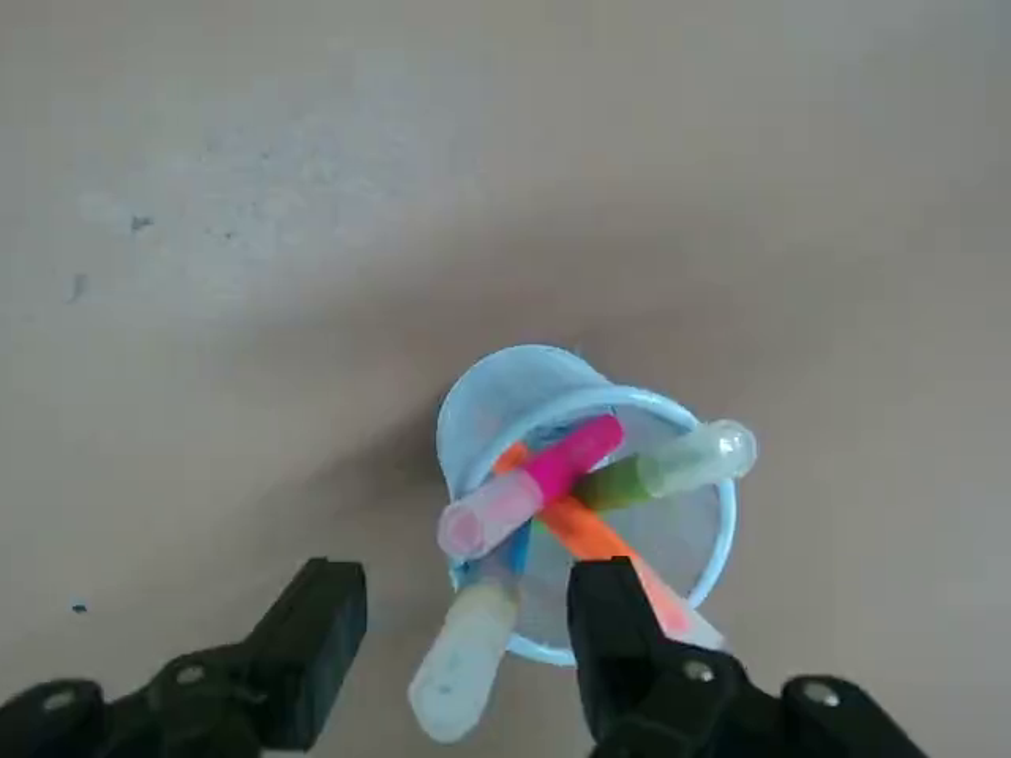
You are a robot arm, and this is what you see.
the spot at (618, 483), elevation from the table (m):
0.083
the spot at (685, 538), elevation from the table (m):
0.089
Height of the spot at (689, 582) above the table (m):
0.095
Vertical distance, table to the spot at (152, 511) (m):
0.000
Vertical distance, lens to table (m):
0.253
